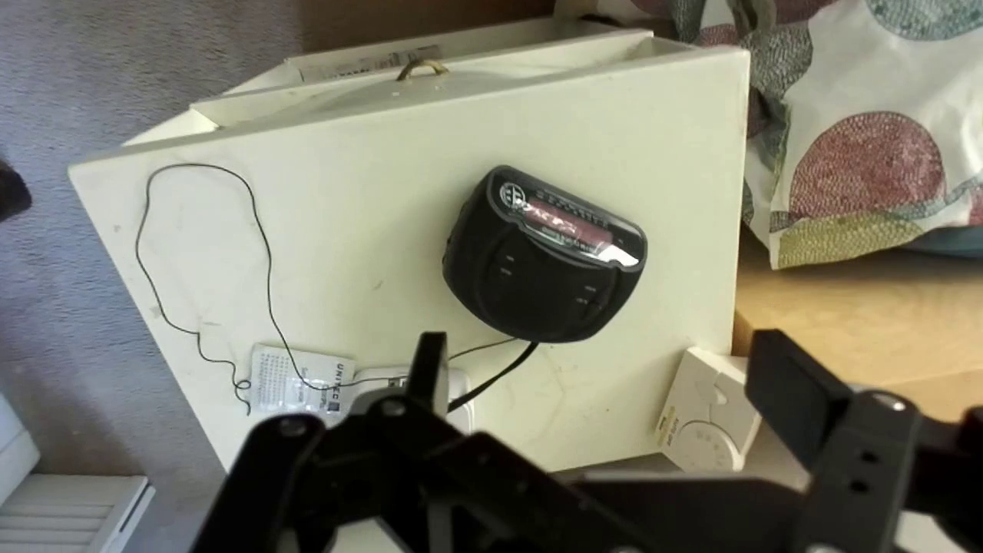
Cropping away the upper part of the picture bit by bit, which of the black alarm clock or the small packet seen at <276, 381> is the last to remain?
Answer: the small packet
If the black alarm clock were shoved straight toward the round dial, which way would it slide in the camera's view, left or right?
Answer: right
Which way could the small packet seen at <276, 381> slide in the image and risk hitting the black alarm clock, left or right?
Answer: right
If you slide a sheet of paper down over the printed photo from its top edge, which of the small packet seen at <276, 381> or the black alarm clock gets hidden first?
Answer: the black alarm clock
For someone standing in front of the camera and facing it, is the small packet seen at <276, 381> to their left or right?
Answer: right
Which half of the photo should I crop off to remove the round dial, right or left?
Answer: right
